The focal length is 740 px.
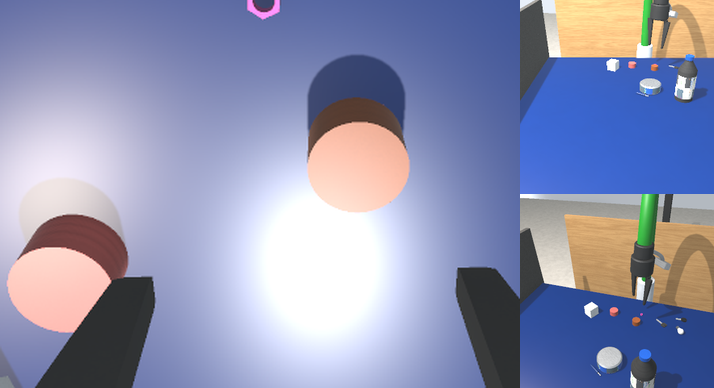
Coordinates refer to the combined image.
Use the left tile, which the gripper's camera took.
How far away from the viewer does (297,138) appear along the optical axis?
0.814ft

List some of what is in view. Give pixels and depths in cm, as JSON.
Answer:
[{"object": "nut", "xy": [258, 9], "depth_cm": 22.4}, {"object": "cylinder", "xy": [357, 155], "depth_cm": 22.7}]

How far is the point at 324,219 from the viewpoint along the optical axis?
263 millimetres

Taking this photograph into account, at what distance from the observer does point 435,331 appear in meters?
0.284

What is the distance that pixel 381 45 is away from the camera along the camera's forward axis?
0.754 feet

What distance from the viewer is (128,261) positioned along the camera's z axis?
0.909 feet

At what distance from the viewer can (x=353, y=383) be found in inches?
11.78

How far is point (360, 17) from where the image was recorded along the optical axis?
0.741 feet
